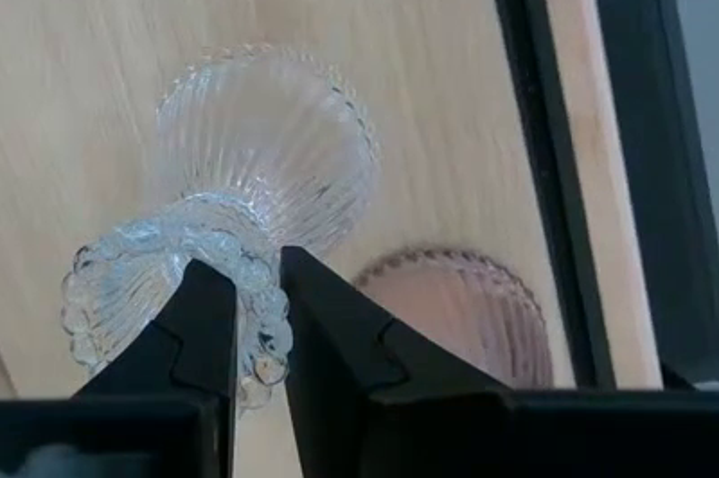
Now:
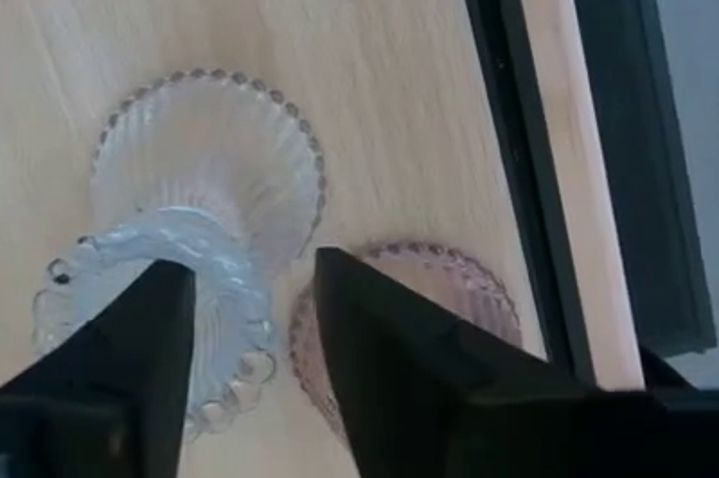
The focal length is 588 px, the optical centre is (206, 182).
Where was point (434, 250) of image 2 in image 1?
[466, 257]
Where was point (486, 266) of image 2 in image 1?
[515, 274]
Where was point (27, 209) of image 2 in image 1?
[91, 207]
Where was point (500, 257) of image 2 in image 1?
[529, 266]
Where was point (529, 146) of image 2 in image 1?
[557, 164]
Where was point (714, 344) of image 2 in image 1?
out of view
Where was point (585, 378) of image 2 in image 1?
[607, 386]
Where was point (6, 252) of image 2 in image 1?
[69, 247]
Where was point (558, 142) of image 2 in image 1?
[584, 162]
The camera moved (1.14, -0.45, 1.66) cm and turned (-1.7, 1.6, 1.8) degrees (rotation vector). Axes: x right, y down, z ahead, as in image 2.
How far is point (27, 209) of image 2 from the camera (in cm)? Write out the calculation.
Same point in image 1: (91, 207)
Lens distortion: small
Without the rotation = (91, 207) rotated by (1.7, -1.6, -1.8) degrees = (75, 194)
Parallax in x = 75 - 27 = 48 px
Pixels from centre = 75 - 206 = -131 px
Depth = (focal length × move right - pixels from centre × move ahead) / parallax = (588 × 1.14 - (-131) × 1.66) / 48 = (670.32 - (-217.46)) / 48 = 887.78 / 48 = 18.5 cm
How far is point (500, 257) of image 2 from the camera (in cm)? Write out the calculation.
Same point in image 1: (529, 266)
Lens distortion: small
Without the rotation = (529, 266) rotated by (1.7, -1.6, -1.8) degrees = (509, 237)
Parallax in y = 237 - 257 = -20 px
Pixels from centre = 237 - 182 = 55 px
Depth = (focal length × move down - pixels from centre × move ahead) / parallax = (588 × (-0.45) - 55 × 1.66) / (-20) = (-264.6 - 91.3) / (-20) = -355.9 / (-20) = 17.8 cm
